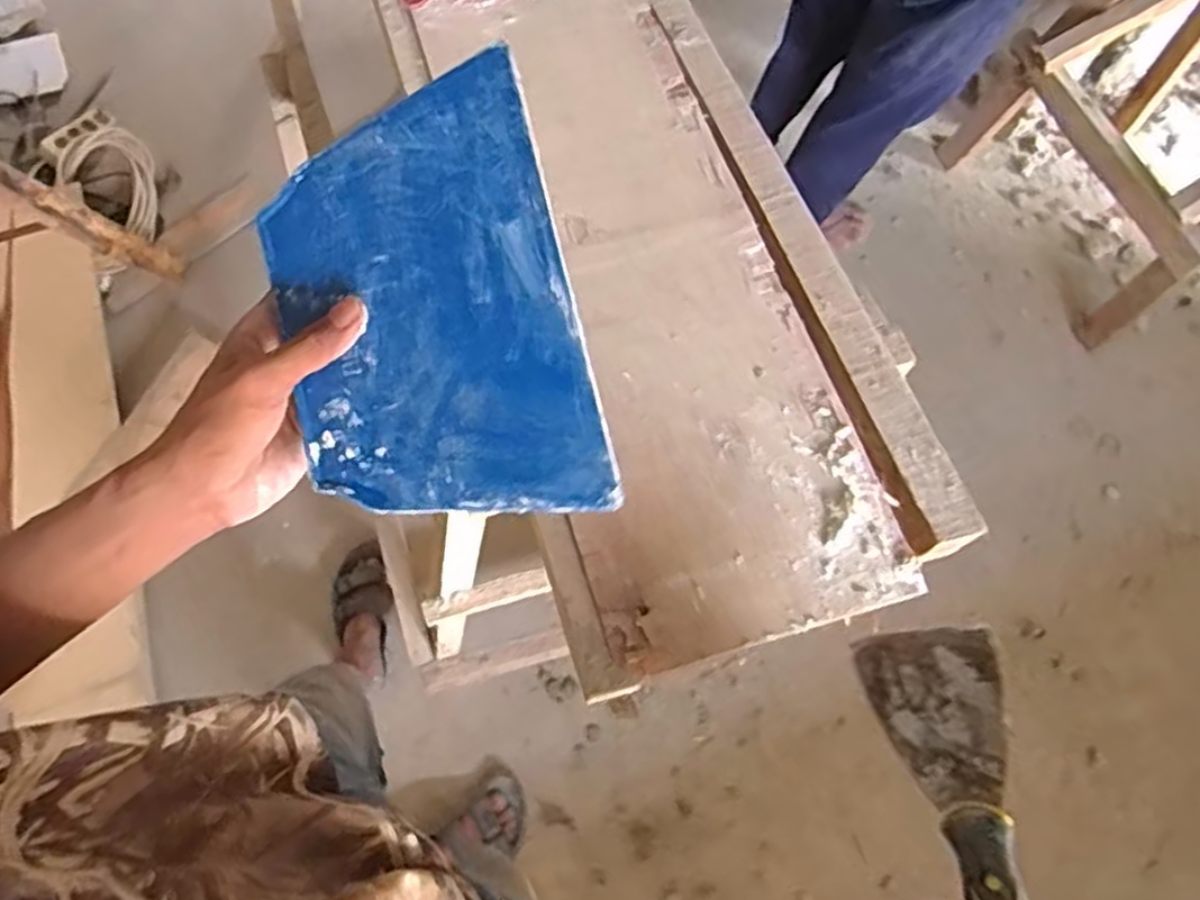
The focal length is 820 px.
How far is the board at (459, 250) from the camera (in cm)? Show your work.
Opposite edges: (491, 45), (610, 511)
Physical span: about 23.1 cm
Apparent span = sqrt((610 - 491)^2 + (511 - 45)^2) = 481 px
Depth = focal length * physical span / apparent span = 820 * 23.1 / 481 = 39.4 cm
